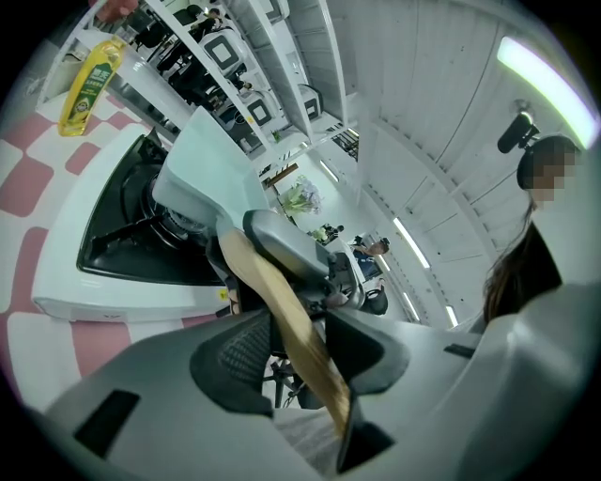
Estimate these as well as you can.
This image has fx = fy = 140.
How much distance separates the camera from point (423, 281), in m? A rough figure will do. Digits only.
Answer:
3.2
camera to point (365, 141) longer than camera to point (327, 370)? True or false?
Answer:
True.
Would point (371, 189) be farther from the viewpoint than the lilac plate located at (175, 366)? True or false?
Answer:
Not in this picture.
Is it more than 0.04 metres from the camera to the wooden handle located at (254, 282)? True or false?
Answer:
True.
